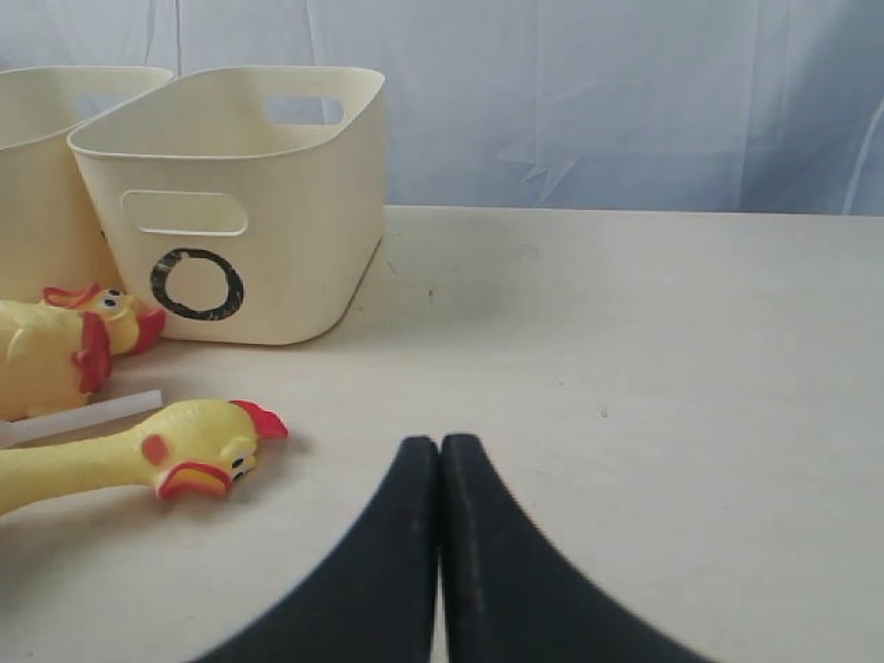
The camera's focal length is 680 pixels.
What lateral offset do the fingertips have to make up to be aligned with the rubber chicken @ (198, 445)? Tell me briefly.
Maybe 12.1 centimetres to the left.
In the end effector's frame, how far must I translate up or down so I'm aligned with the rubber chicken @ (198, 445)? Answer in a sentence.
Move the gripper 11.9 centimetres down.
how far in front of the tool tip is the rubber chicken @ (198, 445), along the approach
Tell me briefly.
Approx. 20.2 centimetres.
